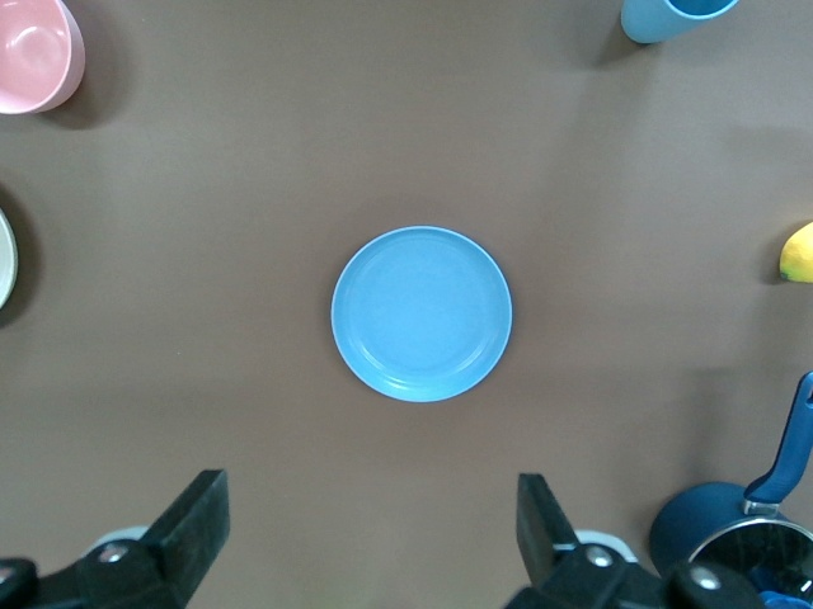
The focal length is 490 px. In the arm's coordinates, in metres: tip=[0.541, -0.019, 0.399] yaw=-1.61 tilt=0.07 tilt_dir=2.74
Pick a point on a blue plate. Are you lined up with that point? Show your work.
Blue plate: pixel (422, 315)
Going straight down, the gripper lands at: (404, 297)
Error right in the image ≈ 0.020 m
Error up in the image ≈ -0.021 m
Image right, in the arm's axes = (cos(yaw), sin(yaw)) = (cos(-1.61), sin(-1.61)) = (-0.039, -0.999)
Image up, in the arm's axes = (-sin(yaw), cos(yaw)) = (0.999, -0.039)
Move = error right × image right + error up × image up = 0.020 × (-0.039, -0.999) + (-0.021) × (0.999, -0.039) = (-0.022, -0.019) m
Goal = tip + move = (0.541, -0.019) + (-0.022, -0.019) = (0.519, -0.038) m
Distance to move = √((-0.022)² + (-0.019)²) = 0.029 m
Lined up (within 0.02 m)? 0.029 ≥ 0.02, so no
